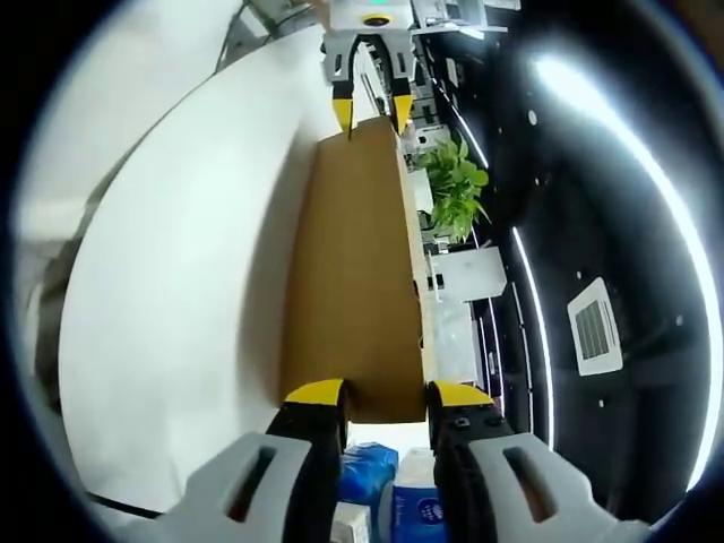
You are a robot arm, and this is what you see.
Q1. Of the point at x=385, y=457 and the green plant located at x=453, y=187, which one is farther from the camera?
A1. The green plant located at x=453, y=187 is further.

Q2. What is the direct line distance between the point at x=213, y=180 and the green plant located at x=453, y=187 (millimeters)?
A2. Around 744 mm, point to point.

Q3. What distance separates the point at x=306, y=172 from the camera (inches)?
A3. It's about 8.6 in away.

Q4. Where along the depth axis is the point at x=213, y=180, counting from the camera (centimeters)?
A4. I'd estimate 10.6 cm.

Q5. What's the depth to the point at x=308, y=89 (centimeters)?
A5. Maybe 23.6 cm.

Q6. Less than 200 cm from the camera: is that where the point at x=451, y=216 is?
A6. yes

